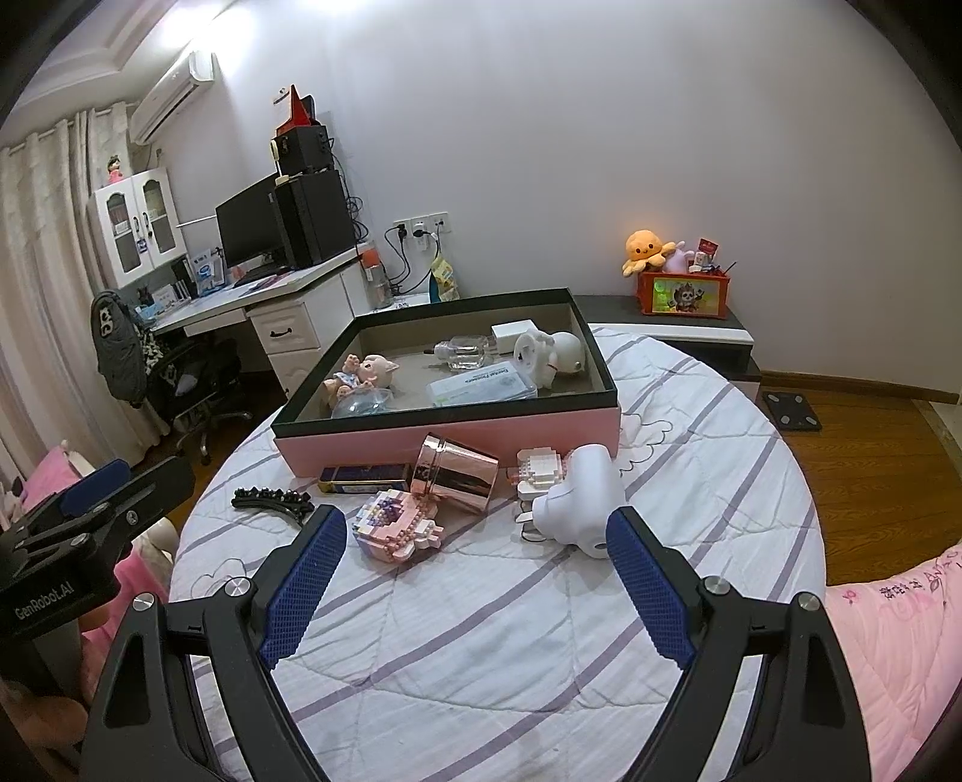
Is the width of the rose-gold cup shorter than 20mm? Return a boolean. False
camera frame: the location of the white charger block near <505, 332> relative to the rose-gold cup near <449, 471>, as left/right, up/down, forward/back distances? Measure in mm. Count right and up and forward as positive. (52, 130, 182)
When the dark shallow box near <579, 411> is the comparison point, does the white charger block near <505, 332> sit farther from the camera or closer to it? farther
